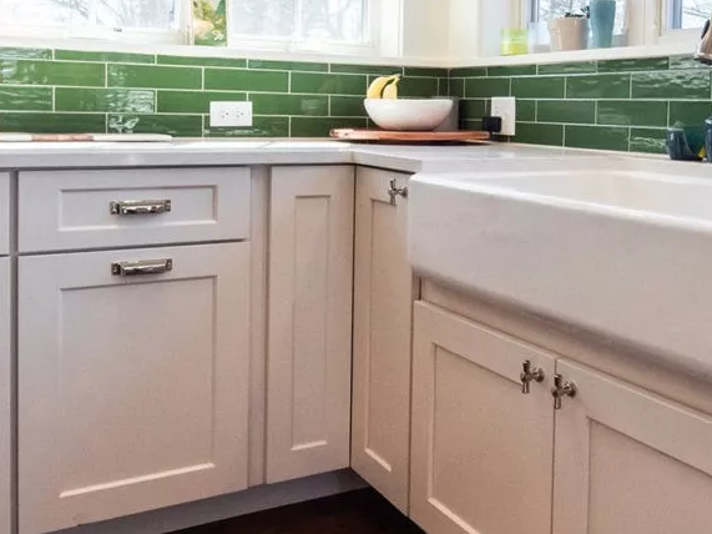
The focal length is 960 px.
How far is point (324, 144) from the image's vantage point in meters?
2.51

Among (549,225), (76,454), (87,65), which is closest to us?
(549,225)

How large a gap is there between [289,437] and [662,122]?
3.94 ft

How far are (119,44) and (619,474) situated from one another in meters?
1.87

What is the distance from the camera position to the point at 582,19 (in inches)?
99.7

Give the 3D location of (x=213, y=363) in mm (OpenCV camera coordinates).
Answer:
(-325, 222, 2340)

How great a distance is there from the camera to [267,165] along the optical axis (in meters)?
2.34

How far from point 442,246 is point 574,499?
543mm

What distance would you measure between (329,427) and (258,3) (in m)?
1.34

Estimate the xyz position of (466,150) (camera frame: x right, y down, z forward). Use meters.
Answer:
(0.29, -0.31, 2.46)

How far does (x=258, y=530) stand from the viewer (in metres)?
2.43

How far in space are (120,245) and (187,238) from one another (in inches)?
5.9

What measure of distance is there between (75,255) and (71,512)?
0.56 meters

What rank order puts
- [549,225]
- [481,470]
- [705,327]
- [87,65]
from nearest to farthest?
[705,327] → [549,225] → [481,470] → [87,65]

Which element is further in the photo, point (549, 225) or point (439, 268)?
point (439, 268)

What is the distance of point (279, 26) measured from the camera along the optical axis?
3.02 metres

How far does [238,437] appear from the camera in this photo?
7.81ft

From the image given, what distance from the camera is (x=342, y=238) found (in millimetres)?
2450

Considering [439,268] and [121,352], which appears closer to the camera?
[439,268]

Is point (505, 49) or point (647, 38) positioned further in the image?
point (505, 49)

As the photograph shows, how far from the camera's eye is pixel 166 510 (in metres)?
2.44

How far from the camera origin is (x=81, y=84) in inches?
104

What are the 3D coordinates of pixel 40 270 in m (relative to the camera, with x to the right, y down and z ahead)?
(-0.66, 0.00, 2.13)
